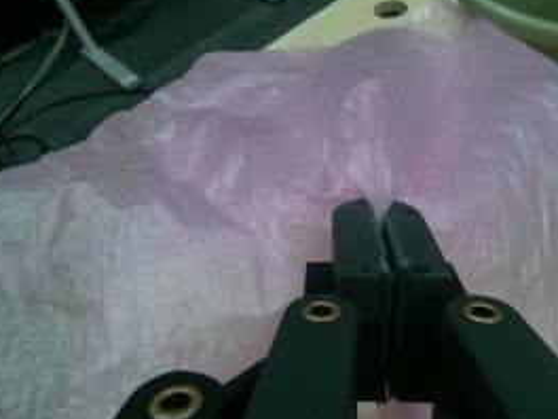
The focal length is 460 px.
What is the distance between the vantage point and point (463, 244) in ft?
0.43

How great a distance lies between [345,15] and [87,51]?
1667 mm

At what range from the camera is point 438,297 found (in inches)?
3.04

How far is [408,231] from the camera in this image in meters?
0.10

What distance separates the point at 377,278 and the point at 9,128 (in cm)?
210.8

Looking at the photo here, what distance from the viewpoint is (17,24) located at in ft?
6.85

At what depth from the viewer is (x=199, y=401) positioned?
0.06 meters

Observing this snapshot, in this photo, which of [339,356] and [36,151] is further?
[36,151]

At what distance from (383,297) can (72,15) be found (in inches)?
84.62

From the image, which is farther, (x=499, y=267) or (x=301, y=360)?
(x=499, y=267)

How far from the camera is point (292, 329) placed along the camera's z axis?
6.8cm

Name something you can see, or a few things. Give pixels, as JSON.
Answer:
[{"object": "pink plastic bag", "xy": [201, 214]}]

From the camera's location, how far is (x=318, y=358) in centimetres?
6.2

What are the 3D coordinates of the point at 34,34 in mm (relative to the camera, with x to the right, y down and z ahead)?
(-1079, -779, 2150)

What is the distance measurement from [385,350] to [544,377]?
0.03 metres

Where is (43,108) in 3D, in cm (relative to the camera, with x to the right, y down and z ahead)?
(-92.6, -39.9, 191.5)

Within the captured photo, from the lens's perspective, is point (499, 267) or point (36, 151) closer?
point (499, 267)

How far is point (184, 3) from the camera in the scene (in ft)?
7.12
